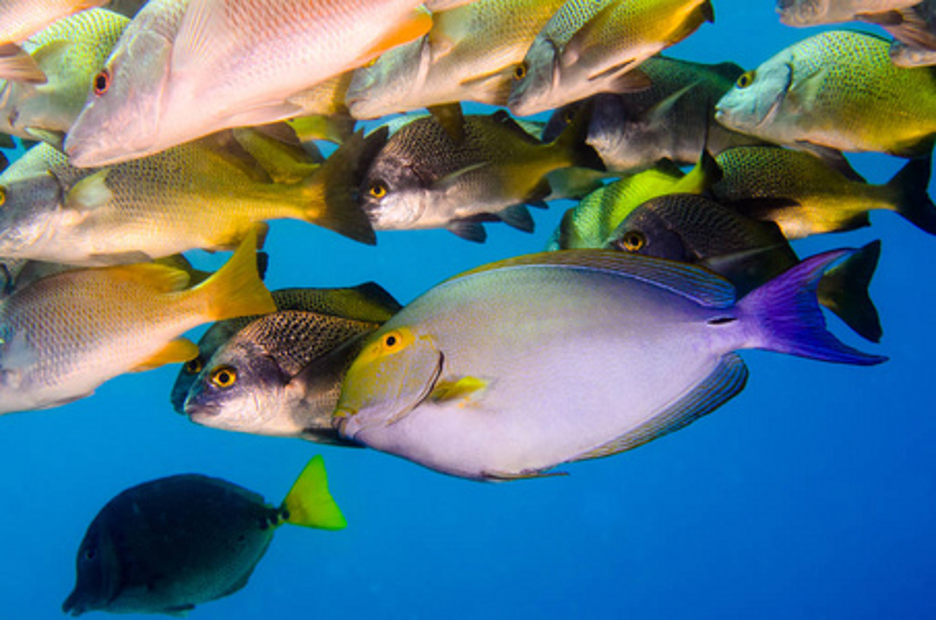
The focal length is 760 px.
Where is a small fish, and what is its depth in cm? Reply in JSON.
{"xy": [571, 358], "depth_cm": 49.3}
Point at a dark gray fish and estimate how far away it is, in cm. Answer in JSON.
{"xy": [744, 253], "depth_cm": 65.9}
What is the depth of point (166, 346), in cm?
69.7
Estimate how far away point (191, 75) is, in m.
0.465
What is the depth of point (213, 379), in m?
0.694
